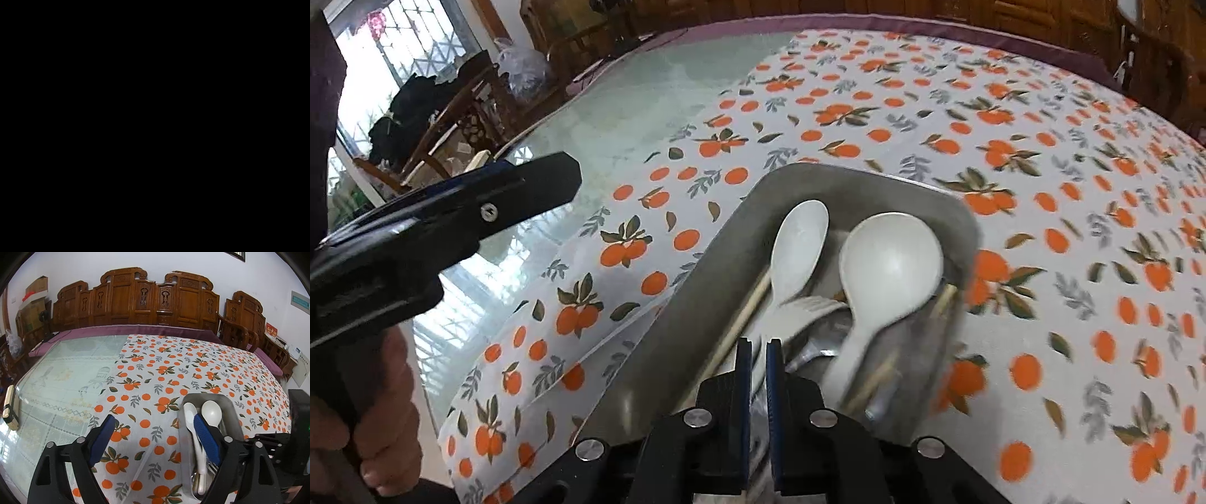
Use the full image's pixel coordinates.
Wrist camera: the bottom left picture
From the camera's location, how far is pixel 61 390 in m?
0.297

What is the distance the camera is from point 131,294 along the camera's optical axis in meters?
0.960

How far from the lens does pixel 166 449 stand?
8.11 inches

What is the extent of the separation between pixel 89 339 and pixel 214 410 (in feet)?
2.197

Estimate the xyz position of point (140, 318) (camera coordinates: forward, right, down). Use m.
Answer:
(1.087, -0.142, -0.672)

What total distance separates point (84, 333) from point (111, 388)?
101.4 centimetres

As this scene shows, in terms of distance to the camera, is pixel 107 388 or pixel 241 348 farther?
pixel 241 348

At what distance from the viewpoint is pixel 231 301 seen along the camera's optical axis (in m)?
0.908

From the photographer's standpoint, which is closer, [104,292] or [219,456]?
[219,456]

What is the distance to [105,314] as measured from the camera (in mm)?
1061

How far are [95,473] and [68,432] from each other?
11.7 centimetres

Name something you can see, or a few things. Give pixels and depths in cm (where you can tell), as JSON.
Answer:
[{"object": "pale green glass tabletop", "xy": [67, 368]}, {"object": "tray", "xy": [232, 411], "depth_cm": 21.9}, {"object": "narrow spoon", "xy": [189, 413], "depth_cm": 24.0}, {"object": "orange-printed tablecloth", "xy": [174, 368], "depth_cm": 39.1}, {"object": "round spoon", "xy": [211, 412], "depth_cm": 24.3}]

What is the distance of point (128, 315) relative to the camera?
42.19 inches

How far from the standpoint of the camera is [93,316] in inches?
41.84

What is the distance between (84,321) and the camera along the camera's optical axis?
1087 mm

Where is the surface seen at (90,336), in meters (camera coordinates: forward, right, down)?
(0.882, -0.568, -0.417)

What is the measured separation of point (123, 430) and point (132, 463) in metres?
0.074

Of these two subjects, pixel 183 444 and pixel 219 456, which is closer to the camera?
pixel 219 456
